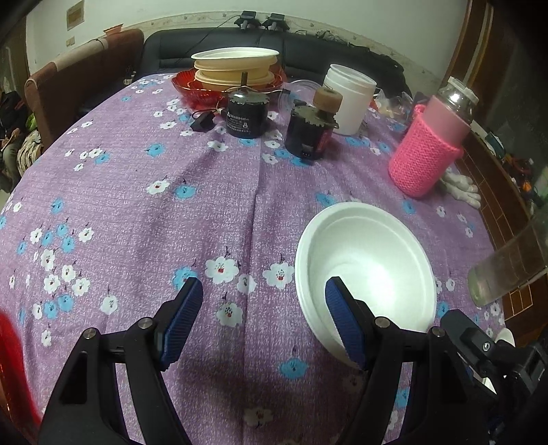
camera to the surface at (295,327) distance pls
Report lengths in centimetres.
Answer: 14.1
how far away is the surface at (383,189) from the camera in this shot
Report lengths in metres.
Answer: 0.245
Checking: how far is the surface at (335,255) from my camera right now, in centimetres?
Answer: 17.4
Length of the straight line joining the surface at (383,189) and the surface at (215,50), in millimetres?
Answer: 388
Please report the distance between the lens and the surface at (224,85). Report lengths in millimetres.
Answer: 269
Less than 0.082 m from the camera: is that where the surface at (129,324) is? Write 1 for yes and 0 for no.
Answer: 0
